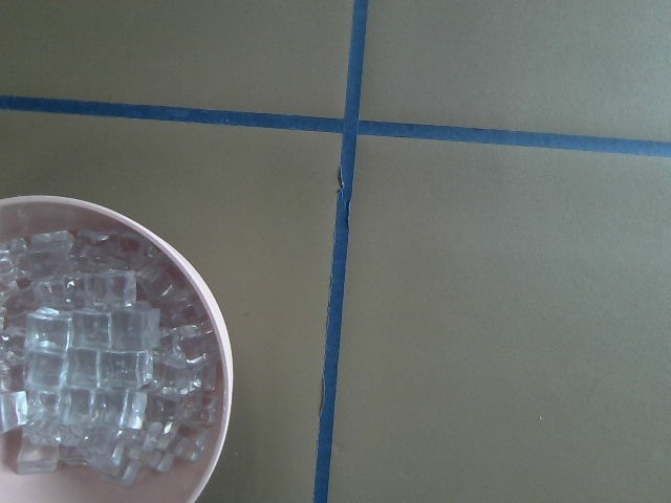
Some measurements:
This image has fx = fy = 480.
cubes (x, y):
column 84, row 367
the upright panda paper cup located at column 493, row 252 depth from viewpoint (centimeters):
not in view
the spot at pixel column 278, row 476 depth (from camera) (centimeters):
35.2
depth to the spot at pixel column 376, row 20 (centimeters):
34.3
